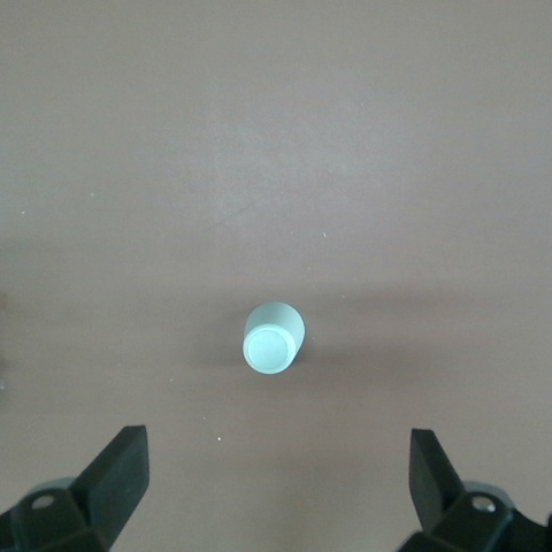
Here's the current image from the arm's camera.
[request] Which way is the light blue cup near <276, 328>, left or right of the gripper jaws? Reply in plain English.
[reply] To grasp the light blue cup near <276, 328>, the jaws have to slide left.
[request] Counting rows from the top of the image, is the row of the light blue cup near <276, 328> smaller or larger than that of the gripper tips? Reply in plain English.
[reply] The row number is smaller for the light blue cup near <276, 328>.
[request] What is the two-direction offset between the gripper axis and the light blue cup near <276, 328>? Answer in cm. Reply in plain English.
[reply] The alignment correction needed for the light blue cup near <276, 328> in the gripper frame is 2.6 cm left and 3.1 cm down.
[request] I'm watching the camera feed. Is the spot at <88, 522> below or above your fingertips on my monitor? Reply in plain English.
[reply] The spot at <88, 522> appears below the fingertips in the picture.
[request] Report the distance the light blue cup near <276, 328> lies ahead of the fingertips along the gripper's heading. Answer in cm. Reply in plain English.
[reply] The approach depth from the fingertips to the light blue cup near <276, 328> is about 31.3 cm.
